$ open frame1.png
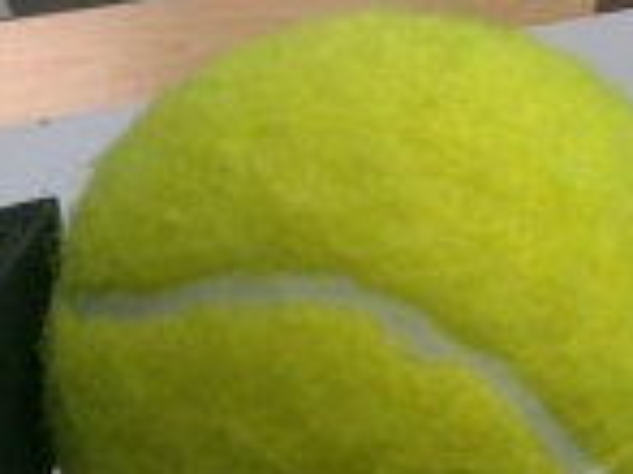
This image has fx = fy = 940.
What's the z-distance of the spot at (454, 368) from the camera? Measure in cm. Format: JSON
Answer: {"result_cm": 7.3}
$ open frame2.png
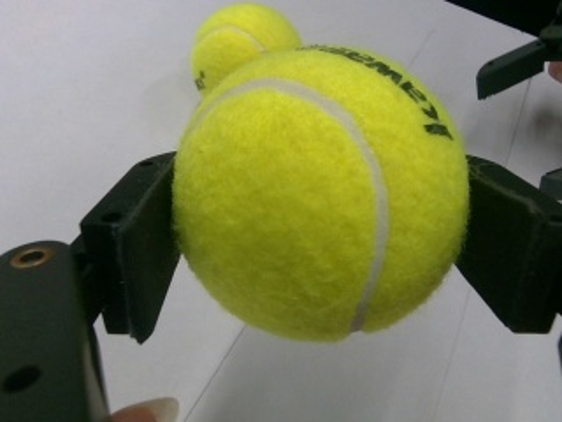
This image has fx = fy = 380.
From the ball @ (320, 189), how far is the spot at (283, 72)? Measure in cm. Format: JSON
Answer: {"result_cm": 2.6}
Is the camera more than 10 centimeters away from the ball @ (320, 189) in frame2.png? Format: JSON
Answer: {"result": false}
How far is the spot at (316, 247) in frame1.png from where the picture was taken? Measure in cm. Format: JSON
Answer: {"result_cm": 7.6}
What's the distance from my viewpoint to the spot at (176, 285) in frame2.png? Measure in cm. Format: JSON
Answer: {"result_cm": 18.1}
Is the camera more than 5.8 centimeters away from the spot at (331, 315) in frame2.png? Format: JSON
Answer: {"result": true}
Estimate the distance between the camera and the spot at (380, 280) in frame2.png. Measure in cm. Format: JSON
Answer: {"result_cm": 7.6}
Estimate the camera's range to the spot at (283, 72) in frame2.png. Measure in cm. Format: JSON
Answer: {"result_cm": 7.8}
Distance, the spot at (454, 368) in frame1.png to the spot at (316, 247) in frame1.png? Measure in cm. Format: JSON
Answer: {"result_cm": 1.5}
